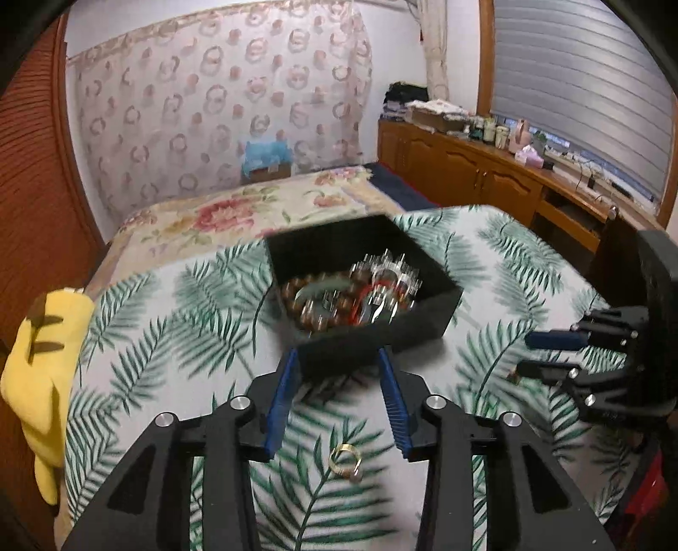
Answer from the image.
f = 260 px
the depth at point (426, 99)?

1.616 metres

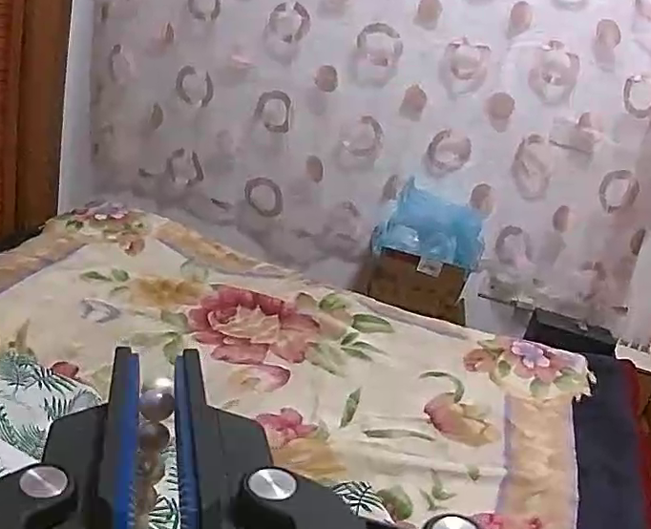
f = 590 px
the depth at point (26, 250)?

1.209 metres

